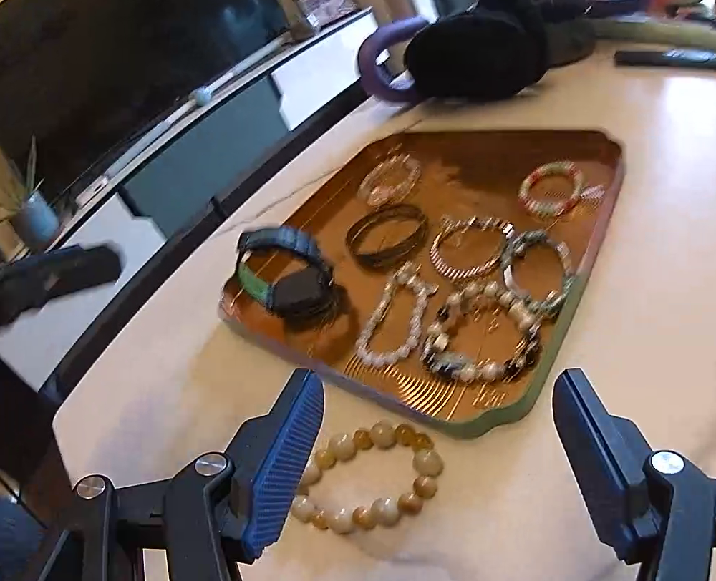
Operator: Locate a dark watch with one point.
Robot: x=289, y=279
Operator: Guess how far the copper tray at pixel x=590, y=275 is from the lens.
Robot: Around 22.3 centimeters
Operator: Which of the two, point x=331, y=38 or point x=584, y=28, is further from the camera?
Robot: Point x=331, y=38
